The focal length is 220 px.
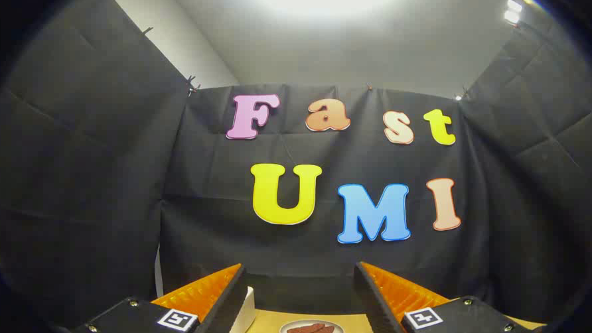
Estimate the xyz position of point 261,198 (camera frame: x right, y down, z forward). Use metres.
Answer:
(-0.149, 0.153, 0.910)

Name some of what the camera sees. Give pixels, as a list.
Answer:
- white cup (242, 313)

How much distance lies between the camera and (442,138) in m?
1.101

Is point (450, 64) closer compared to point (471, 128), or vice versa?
point (471, 128)

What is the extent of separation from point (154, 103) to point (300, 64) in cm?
177.4

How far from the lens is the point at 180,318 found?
2.39 inches

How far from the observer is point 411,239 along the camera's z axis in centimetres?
83.9

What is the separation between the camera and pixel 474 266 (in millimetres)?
724

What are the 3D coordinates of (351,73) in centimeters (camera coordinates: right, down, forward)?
(61.0, -122.0, 219.8)

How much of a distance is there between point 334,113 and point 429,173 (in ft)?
2.093

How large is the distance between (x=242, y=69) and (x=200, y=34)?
2.510 feet

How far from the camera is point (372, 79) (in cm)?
221.4

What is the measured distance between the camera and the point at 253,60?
7.142ft

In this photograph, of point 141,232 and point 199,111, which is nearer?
point 141,232

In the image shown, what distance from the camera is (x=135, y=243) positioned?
661 mm

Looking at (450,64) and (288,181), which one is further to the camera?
(450,64)

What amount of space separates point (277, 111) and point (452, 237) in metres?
1.206

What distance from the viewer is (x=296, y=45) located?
6.353ft
